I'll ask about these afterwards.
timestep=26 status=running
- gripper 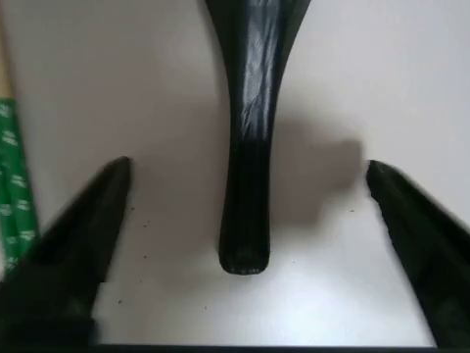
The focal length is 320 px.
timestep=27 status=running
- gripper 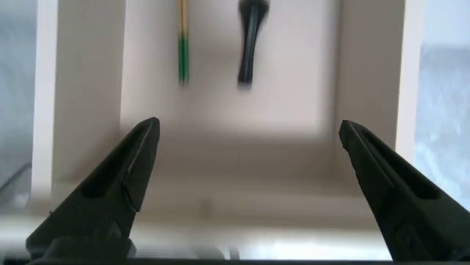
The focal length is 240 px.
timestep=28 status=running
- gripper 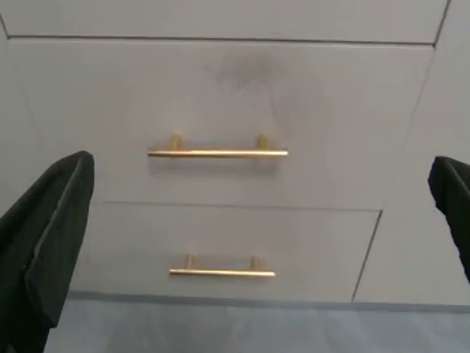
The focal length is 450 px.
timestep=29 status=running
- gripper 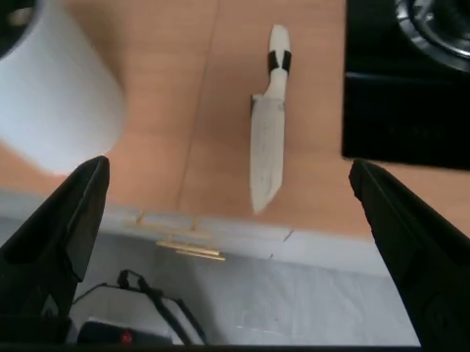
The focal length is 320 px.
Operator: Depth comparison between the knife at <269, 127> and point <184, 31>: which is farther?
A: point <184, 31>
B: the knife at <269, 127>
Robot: A
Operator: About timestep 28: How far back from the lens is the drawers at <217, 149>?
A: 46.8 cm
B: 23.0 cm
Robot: A
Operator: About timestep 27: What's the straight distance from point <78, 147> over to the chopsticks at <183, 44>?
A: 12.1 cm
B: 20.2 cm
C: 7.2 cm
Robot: B
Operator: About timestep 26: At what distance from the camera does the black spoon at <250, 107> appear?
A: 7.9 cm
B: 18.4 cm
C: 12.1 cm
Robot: C
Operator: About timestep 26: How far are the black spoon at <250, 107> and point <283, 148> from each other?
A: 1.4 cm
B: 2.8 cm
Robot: B
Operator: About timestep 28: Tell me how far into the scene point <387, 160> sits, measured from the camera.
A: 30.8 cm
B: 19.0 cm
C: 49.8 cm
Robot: C
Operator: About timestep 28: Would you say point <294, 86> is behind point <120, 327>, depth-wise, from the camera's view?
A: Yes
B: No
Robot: B
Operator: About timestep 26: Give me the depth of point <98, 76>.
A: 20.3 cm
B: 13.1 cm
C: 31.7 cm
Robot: B
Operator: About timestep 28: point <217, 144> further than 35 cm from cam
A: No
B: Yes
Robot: B
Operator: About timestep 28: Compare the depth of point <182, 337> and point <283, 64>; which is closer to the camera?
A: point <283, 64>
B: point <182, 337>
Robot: A
